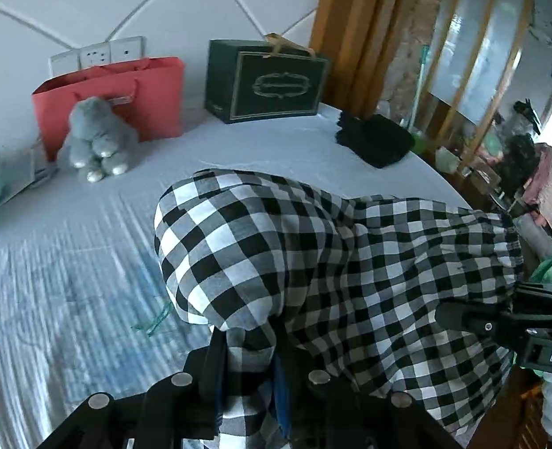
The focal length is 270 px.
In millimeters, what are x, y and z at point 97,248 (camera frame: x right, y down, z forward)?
(-221, 25, 284)

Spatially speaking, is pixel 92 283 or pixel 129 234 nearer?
pixel 92 283

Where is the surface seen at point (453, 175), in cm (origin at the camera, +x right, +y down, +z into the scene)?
(107.7, -31.9, 137.8)

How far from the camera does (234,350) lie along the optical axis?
0.287ft

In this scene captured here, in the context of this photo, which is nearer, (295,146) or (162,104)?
(162,104)

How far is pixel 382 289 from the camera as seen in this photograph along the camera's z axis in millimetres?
154

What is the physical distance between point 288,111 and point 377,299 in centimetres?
59.8

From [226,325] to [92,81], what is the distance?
46.0 cm

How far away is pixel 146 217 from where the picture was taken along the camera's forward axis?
33.5cm

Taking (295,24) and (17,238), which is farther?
(295,24)

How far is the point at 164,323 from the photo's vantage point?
241mm

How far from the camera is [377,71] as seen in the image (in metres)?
1.071

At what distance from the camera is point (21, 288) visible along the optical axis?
0.698 feet

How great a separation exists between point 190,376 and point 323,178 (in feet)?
1.493

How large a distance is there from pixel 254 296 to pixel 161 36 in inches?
32.57

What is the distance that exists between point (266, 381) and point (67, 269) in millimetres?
292

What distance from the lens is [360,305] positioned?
15.4 centimetres

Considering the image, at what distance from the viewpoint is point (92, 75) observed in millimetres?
401

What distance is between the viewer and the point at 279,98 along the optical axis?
1.980 feet

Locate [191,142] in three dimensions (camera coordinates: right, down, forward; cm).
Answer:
(-15.7, -15.9, 48.7)

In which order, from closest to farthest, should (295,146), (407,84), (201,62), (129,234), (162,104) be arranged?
(129,234) < (162,104) < (295,146) < (201,62) < (407,84)

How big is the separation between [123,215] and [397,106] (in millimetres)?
1493

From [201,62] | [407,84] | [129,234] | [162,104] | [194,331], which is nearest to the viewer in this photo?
[194,331]
